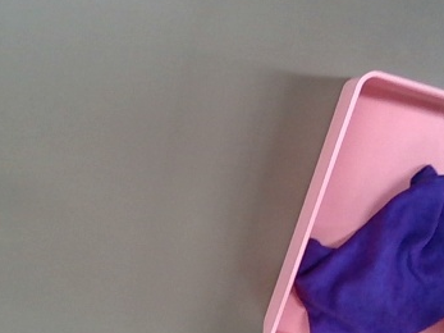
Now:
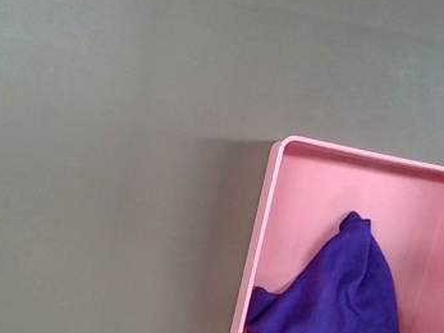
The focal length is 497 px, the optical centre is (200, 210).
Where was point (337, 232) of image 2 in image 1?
[407, 186]
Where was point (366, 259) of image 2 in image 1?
[437, 219]
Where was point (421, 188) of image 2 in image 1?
out of view
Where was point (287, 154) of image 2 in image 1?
[362, 93]
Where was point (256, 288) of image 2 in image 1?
[310, 240]
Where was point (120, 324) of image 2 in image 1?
[162, 264]
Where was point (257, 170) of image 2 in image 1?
[325, 110]
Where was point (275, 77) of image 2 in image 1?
[358, 2]
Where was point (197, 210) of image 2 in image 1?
[254, 150]
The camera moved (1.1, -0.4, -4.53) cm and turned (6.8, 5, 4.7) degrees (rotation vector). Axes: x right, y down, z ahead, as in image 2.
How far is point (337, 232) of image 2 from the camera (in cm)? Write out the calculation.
Same point in image 1: (407, 186)
Lens distortion: small
With the camera's turn undone = (407, 186) rotated by (-6.8, -5, -4.7) degrees = (358, 230)
Shift in x = 358 - 337 = 21 px
Pixels from centre = 358 - 200 = 158 px
Depth = (focal length · move right - pixels from centre · move ahead) / shift = (497 · 1.1 - 158 · (-4.53)) / 21 = (546.7 - (-715.74)) / 21 = 1262.44 / 21 = 60.1 cm
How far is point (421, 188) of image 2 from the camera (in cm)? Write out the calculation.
Same point in image 1: out of view, so can't triangulate
Depth by eye ≈ 59.0 cm
